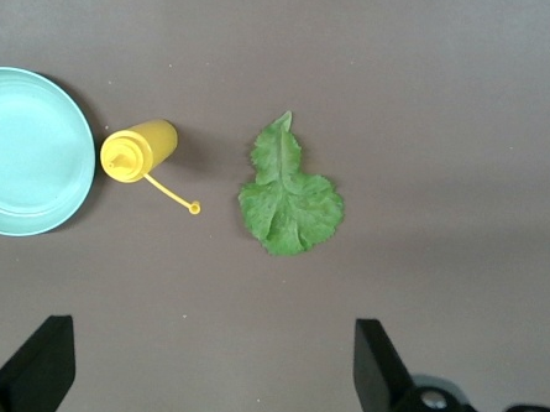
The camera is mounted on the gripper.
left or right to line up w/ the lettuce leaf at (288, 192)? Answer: right
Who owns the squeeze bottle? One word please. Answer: Unknown
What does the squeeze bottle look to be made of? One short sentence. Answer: It looks like it's made of plastic.
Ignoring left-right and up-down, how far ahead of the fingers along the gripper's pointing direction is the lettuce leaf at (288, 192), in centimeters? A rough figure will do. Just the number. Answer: 39
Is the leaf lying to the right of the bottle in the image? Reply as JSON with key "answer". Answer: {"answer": "yes"}
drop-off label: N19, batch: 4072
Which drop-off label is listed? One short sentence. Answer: The drop-off label is N19.
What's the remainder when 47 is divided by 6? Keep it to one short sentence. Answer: The remainder is 5.
